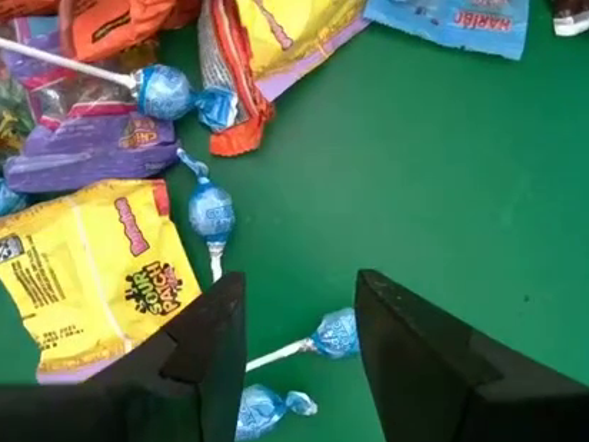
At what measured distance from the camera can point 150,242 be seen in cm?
18.3

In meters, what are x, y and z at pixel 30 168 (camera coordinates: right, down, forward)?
(-0.097, -0.020, 0.163)

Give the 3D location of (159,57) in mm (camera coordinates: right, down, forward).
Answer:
(-61, -74, 204)

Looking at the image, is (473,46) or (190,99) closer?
(190,99)

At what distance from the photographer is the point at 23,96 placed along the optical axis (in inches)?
7.08

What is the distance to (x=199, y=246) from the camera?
0.199m

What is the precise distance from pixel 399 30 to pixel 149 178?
131 mm

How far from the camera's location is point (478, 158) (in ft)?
0.690

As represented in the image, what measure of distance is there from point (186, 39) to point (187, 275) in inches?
4.18

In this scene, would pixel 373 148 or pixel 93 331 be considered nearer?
pixel 93 331

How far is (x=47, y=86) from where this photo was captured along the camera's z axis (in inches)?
6.82

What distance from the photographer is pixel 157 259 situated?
185 millimetres

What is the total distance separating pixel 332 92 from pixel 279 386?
0.428ft

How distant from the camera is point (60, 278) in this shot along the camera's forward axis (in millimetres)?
183

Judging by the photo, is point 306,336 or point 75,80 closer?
point 75,80

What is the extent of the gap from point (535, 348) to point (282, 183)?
12.9cm

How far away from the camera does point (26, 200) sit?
0.184 m

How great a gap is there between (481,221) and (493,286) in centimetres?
2.9

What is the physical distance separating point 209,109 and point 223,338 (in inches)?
5.57

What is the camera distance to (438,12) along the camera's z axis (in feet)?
0.685

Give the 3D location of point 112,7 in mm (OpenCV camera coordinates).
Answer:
(-71, -83, 173)
